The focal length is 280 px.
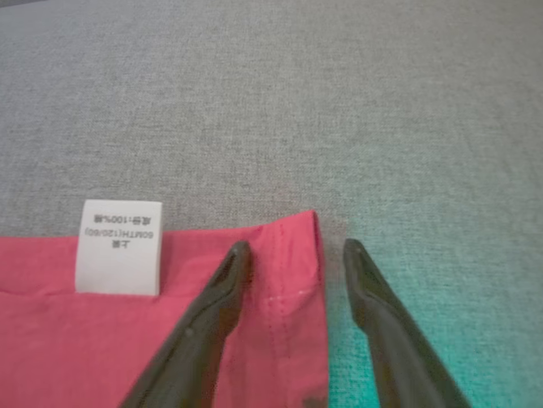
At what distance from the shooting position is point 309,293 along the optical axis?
88mm

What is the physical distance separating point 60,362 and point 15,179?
0.277 feet

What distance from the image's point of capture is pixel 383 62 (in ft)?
0.485

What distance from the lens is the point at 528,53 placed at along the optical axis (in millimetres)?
148

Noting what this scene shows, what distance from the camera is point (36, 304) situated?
98 millimetres

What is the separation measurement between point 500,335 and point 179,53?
19.5 centimetres

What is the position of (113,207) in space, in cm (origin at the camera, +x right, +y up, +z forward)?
(-5.2, -0.1, 9.7)

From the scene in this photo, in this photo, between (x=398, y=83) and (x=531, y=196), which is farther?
(x=398, y=83)

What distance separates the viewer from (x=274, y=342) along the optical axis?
8.6cm

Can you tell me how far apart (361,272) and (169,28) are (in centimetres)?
17.9

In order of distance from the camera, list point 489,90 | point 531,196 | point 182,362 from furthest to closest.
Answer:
1. point 489,90
2. point 531,196
3. point 182,362

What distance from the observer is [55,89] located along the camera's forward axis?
154 mm

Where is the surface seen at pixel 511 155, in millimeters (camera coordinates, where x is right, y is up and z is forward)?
(105, 22, 115)

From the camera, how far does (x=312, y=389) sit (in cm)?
8.0

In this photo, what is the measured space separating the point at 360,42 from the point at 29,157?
0.175 m

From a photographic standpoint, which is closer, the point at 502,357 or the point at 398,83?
the point at 502,357

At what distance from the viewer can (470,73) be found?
14.0cm

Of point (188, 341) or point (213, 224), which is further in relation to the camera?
point (213, 224)

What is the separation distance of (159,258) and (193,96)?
84 millimetres

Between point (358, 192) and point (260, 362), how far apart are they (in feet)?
0.237

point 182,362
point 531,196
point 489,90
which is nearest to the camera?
point 182,362

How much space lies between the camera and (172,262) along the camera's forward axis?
0.104 metres

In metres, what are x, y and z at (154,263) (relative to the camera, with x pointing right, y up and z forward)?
(-0.039, -0.020, 0.095)
